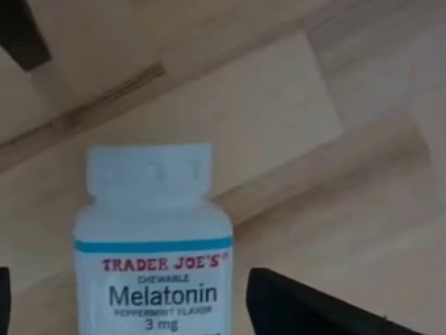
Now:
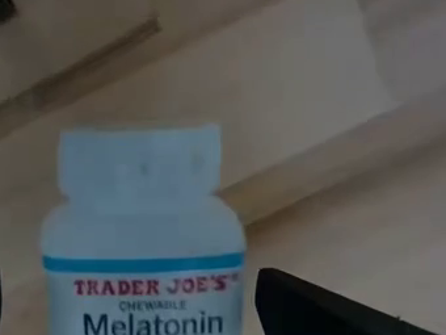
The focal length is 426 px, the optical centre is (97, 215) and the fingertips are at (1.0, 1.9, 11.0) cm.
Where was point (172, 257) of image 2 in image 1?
[177, 241]
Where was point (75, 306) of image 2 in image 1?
[103, 280]
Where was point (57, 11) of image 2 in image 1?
[82, 57]
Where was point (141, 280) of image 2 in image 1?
[154, 258]
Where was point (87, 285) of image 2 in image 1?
[112, 263]
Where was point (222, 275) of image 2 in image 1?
[215, 254]
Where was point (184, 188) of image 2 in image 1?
[185, 191]
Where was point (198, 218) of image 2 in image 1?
[197, 212]
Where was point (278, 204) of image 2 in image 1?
[257, 208]
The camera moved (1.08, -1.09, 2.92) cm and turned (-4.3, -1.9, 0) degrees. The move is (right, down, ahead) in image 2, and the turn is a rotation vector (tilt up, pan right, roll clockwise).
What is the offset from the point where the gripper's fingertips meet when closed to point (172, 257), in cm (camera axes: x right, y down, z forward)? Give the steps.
Match in image 1: (177, 241)
Lens distortion: small
With the camera's turn undone = (177, 241) rotated by (4.3, 1.9, 0) degrees = (192, 209)
Parallax in y = 209 - 257 = -48 px
Pixels from centre = 209 - 215 = -6 px
Depth = (focal length × move down - pixels from centre × move ahead) / parallax = (426 × (-1.09) - (-6) × 2.92) / (-48) = (-464.34 - (-17.52)) / (-48) = -446.82 / (-48) = 9.3 cm
Right of the camera = (x - centre x) × depth / focal length = (172 - 97) × 9.3 / 426 = 1.6 cm
Down from the camera = (y - centre y) × depth / focal length = (257 - 215) × 9.3 / 426 = 0.9 cm
From the fingertips = (right, down, depth) - fingertips = (1.6, 0.9, 9.3) - (1.0, 1.9, 11.0) = (0.6, -1.0, -1.7) cm
Would closing now pinch that exact spot? maybe
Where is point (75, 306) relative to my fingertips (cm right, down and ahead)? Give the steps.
Match in image 1: (103, 280)
Lens distortion: small
With the camera's turn undone = (103, 280) rotated by (4.3, 1.9, 0) degrees = (117, 248)
Parallax in y = 248 - 306 = -58 px
Pixels from centre = 248 - 215 = 33 px
Depth = (focal length × move down - pixels from centre × move ahead) / parallax = (426 × (-1.09) - 33 × 2.92) / (-58) = (-464.34 - 96.36) / (-58) = -560.7 / (-58) = 9.7 cm
Right of the camera = (x - centre x) × depth / focal length = (75 - 97) × 9.7 / 426 = -0.5 cm
Down from the camera = (y - centre y) × depth / focal length = (306 - 215) × 9.7 / 426 = 2.1 cm
From the fingertips = (right, down, depth) - fingertips = (-0.5, 2.1, 9.7) - (1.0, 1.9, 11.0) = (-1.5, 0.2, -1.3) cm
Would closing now pinch that exact spot? yes
